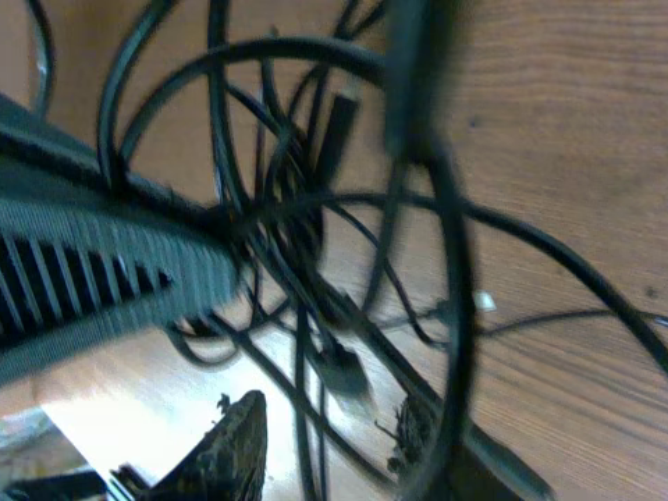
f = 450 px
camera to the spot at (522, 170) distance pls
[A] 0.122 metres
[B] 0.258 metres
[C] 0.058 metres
[B]
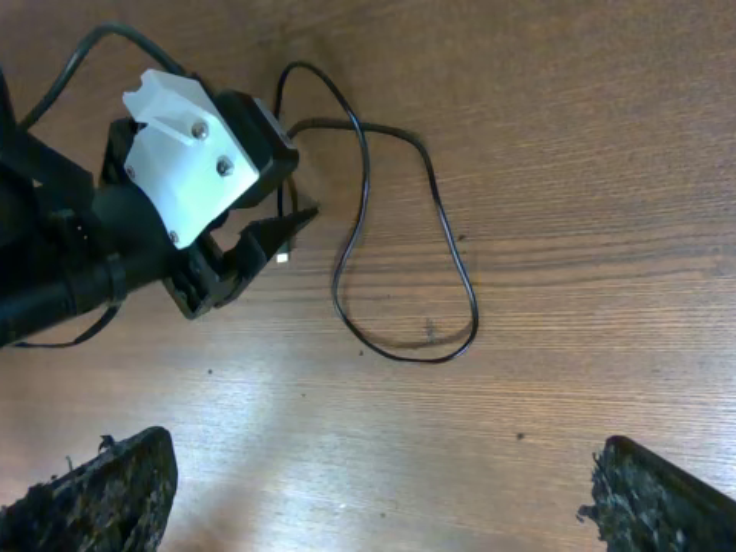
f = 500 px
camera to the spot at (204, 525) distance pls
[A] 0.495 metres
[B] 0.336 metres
[A]
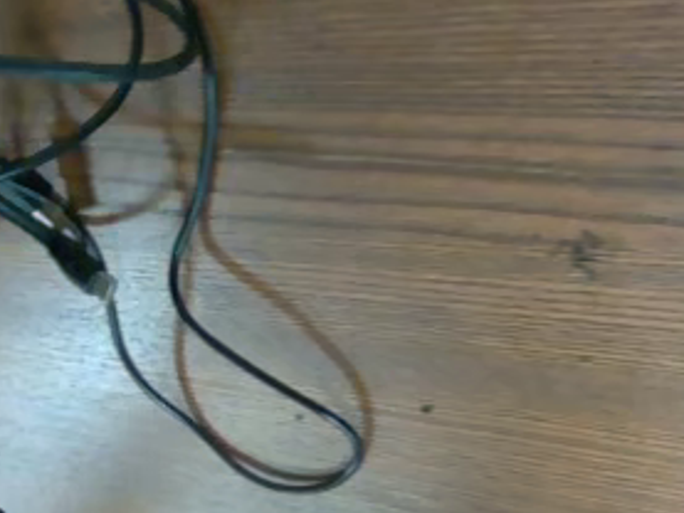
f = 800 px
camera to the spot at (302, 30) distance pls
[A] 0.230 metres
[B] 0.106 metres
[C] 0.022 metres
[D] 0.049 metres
[A]
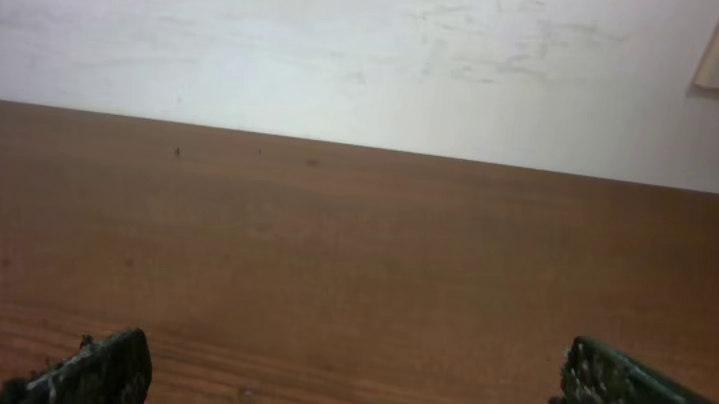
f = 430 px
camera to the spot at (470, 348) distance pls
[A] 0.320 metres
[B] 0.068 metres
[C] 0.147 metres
[A]
